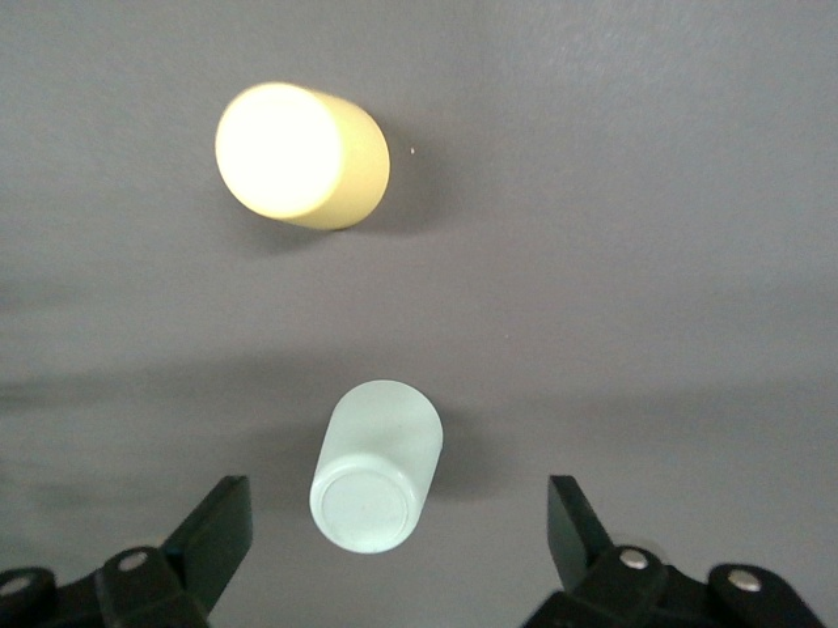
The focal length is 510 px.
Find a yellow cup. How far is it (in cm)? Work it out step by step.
Position in the image: (301, 153)
Opposite edges: (285, 221), (318, 92)
Size in pixels = √((318 - 285)² + (221 - 92)²) = 133 px
Physical size ≈ 5.7 cm
Distance from the camera = focal length × physical size / size in pixels = 510 × 5.7 / 133 = 21.9 cm
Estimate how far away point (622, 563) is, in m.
0.104
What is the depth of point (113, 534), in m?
0.362
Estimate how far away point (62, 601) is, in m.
0.100
